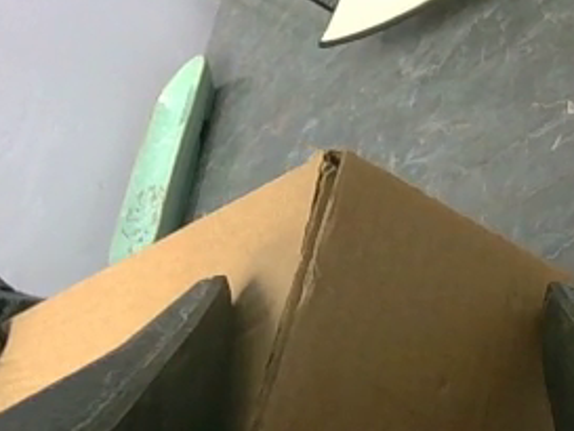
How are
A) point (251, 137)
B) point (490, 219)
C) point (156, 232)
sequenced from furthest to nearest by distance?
point (156, 232)
point (251, 137)
point (490, 219)

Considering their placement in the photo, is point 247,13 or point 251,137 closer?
point 251,137

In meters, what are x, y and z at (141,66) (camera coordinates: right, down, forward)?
(-0.163, -0.172, 0.968)

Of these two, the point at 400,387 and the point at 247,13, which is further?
the point at 247,13

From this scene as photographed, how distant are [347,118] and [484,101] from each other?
150 mm

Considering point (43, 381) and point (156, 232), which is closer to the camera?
point (43, 381)

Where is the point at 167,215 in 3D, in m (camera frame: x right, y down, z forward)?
(-0.106, -0.001, 0.771)

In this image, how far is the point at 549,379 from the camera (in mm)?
133

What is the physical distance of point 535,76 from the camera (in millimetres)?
393

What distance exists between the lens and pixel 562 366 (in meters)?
0.123

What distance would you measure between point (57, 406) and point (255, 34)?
0.723 meters

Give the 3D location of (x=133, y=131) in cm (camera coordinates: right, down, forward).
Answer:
(-16.9, -9.5, 95.2)

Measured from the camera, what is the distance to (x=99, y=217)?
92.2 cm

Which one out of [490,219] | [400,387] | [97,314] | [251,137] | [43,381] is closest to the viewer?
[400,387]

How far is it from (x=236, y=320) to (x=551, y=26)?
313mm

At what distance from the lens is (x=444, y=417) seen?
127 millimetres

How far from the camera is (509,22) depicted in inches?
16.79

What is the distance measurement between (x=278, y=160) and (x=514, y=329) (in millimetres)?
510

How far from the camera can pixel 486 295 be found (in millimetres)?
135

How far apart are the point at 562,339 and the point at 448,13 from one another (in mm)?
394

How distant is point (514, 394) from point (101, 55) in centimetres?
87.5

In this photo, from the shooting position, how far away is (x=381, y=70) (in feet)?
1.773

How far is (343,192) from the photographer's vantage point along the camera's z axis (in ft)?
0.420
